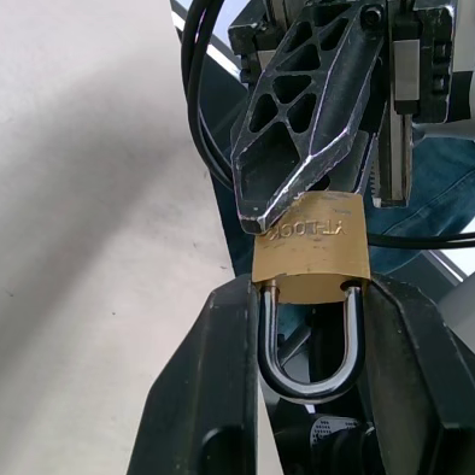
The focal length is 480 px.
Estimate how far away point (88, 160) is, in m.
0.277
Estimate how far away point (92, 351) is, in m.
0.212
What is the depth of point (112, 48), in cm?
36.5
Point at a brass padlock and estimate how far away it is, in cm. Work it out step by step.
Pixel: (310, 250)
Endpoints: (254, 248), (367, 248)
Size in pixels = 367 - 254 = 113 px
Physical size ≈ 2.3 cm
Depth = focal length * physical size / size in pixels = 480 * 2.3 / 113 = 9.8 cm
